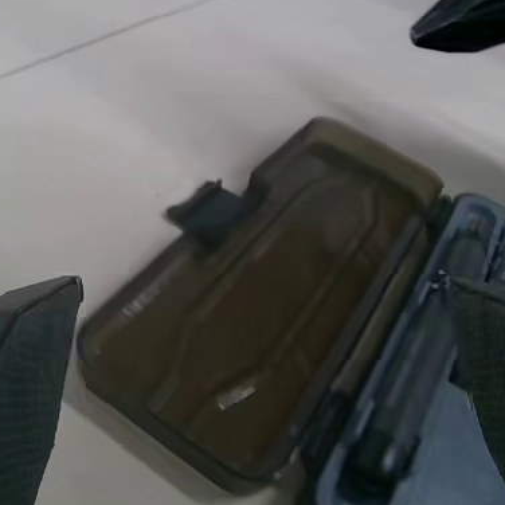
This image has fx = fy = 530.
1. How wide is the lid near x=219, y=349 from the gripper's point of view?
105 mm, roughly.
